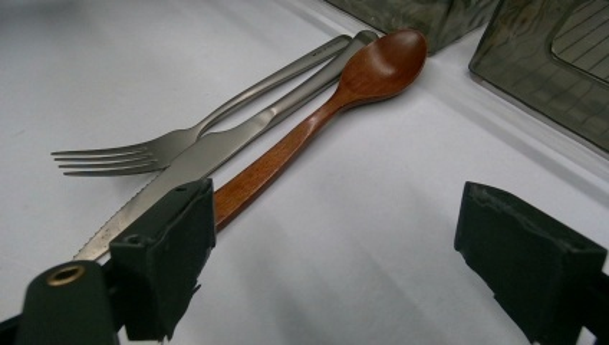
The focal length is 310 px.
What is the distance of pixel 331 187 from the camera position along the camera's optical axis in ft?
0.494

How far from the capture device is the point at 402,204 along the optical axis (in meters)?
0.143

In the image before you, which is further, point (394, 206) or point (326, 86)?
point (326, 86)

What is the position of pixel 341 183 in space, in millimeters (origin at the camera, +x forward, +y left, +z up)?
(152, -18, -5)

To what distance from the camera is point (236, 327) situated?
0.115 metres

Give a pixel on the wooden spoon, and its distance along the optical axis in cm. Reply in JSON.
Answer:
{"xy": [345, 86], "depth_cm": 17.8}

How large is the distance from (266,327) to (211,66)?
0.169 m

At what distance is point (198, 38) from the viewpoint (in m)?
0.235

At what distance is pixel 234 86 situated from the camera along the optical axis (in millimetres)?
199

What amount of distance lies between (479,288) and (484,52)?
0.137 meters

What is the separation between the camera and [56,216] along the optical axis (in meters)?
0.145

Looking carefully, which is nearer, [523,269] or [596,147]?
[523,269]

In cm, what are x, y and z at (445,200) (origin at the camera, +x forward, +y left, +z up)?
(14.4, -6.5, -1.3)

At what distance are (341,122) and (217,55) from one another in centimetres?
10.8

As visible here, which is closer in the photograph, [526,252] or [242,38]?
[526,252]

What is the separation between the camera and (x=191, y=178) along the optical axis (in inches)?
6.00

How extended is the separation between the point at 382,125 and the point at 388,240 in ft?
0.228

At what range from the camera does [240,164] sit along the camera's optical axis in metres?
0.161
